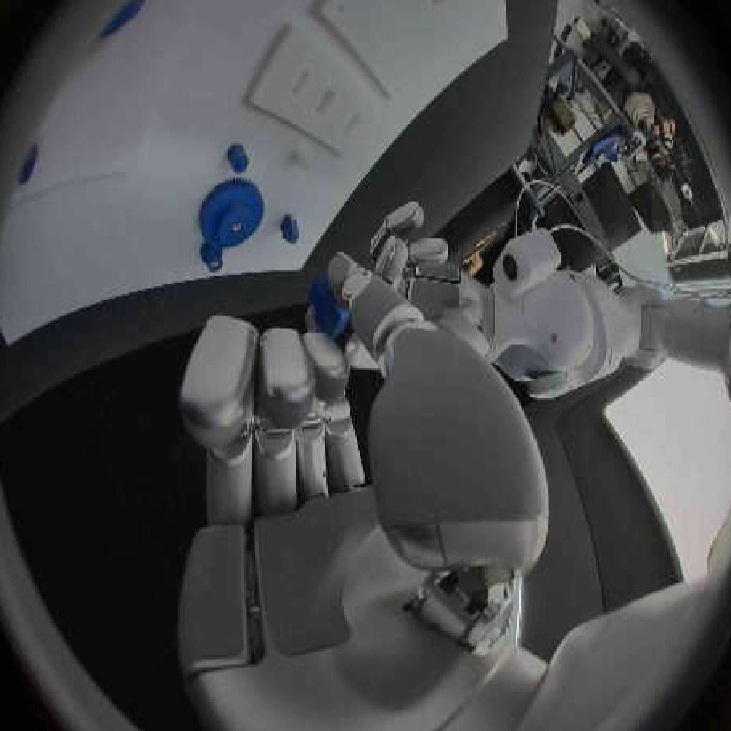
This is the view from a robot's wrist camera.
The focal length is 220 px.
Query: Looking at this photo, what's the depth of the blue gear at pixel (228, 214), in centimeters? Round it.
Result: 14 centimeters
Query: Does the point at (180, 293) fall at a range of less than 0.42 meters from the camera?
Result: yes
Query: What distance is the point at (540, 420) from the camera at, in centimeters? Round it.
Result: 198 centimeters
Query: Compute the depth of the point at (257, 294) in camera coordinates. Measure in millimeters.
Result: 314 millimeters
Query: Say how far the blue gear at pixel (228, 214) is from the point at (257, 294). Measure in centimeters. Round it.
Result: 18 centimeters
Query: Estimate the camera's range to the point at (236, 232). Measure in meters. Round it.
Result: 0.16 meters
